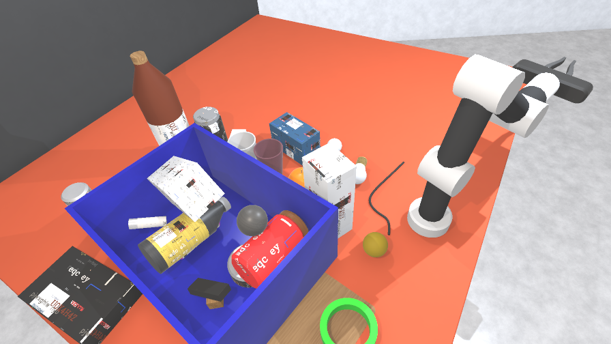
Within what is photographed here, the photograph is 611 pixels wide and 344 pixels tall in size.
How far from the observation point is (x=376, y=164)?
2.895 feet

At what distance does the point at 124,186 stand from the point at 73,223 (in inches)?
9.57

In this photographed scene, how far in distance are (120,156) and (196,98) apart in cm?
31.0

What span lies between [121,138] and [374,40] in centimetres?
97.2

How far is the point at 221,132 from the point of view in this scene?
2.866 feet

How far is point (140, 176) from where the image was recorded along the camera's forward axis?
709 millimetres

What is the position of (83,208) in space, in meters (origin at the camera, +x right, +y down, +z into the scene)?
(-0.419, 0.069, 0.641)

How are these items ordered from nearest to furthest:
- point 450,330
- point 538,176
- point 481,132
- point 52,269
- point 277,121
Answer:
point 481,132
point 450,330
point 52,269
point 277,121
point 538,176

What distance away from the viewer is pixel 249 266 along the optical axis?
1.900 feet

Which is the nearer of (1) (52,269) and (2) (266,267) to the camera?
(2) (266,267)

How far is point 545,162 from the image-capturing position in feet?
5.69

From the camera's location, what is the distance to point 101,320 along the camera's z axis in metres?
0.61

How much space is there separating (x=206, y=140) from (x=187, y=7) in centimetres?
74.0

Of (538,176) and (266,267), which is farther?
(538,176)

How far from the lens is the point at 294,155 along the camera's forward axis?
2.947 feet

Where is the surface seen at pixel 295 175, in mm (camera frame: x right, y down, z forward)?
(-23, 7, 788)

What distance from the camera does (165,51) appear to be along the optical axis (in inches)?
48.08

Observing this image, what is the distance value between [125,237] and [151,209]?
7.7cm

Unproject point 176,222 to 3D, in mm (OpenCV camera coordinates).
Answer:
(-239, 94, 631)

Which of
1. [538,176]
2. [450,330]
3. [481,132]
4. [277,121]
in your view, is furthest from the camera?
[538,176]

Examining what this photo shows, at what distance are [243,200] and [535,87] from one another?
661 millimetres

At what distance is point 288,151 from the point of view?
90.8 centimetres
